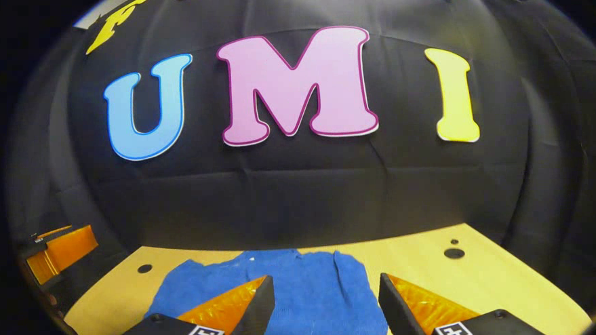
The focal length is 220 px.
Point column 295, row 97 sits 17.6 inches from the camera.
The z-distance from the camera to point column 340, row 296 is 12.7 inches.
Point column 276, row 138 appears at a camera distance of 18.7 inches.
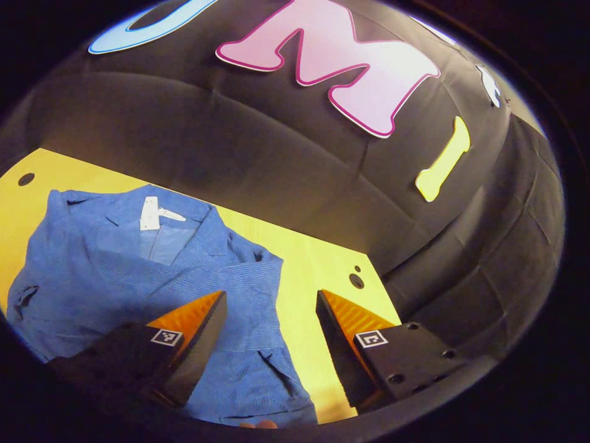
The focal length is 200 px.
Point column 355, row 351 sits 2.7 inches from the camera.
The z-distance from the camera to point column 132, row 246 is 8.9 inches.
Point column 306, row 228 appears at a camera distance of 19.6 inches.
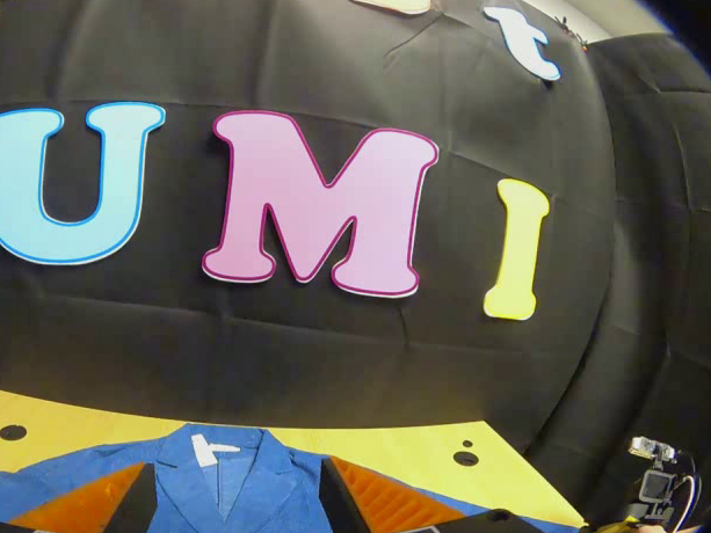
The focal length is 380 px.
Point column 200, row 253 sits 21.0 inches from the camera.
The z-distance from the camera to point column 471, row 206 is 26.0 inches.
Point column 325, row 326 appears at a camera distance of 24.5 inches.
